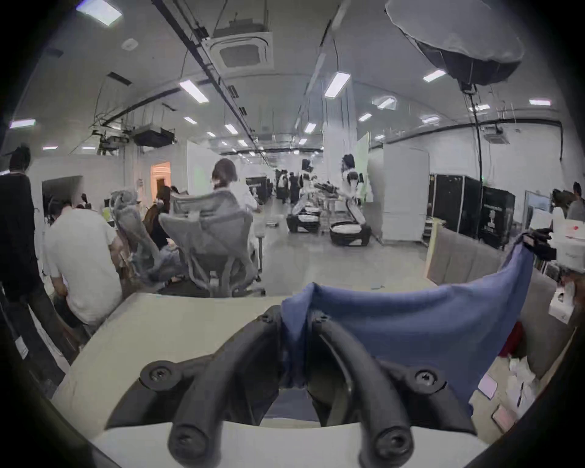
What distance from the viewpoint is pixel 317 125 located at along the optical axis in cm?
598.0

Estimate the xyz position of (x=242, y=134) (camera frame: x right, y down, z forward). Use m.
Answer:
(-2.086, -4.165, 6.283)

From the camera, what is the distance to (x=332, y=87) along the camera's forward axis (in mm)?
3067

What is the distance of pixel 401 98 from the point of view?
184.88 inches

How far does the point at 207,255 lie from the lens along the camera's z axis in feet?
2.962

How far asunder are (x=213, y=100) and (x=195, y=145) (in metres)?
1.844

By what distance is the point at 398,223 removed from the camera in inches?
110.92

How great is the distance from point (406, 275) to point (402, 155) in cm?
203.7

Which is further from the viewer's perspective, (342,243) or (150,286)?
(342,243)

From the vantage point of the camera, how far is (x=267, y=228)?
413.9cm

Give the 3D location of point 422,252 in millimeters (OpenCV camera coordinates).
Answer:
(2301, 314, 2521)

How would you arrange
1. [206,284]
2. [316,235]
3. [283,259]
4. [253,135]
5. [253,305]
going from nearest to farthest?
[253,305], [206,284], [283,259], [316,235], [253,135]

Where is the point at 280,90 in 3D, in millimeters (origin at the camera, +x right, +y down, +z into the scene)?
(-440, -5047, 4689)

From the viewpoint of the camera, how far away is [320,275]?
2100 mm

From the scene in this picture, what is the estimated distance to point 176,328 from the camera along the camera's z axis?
1.971ft

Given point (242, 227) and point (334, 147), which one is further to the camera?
point (334, 147)

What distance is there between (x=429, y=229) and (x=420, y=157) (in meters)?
1.529

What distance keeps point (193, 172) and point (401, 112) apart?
852.5 centimetres

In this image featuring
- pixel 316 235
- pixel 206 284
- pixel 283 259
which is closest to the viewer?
pixel 206 284

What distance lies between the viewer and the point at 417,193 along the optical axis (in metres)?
2.613

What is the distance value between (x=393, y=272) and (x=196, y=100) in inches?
213.02

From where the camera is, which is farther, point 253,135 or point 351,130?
point 253,135

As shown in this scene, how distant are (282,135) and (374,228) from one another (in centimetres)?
562.9
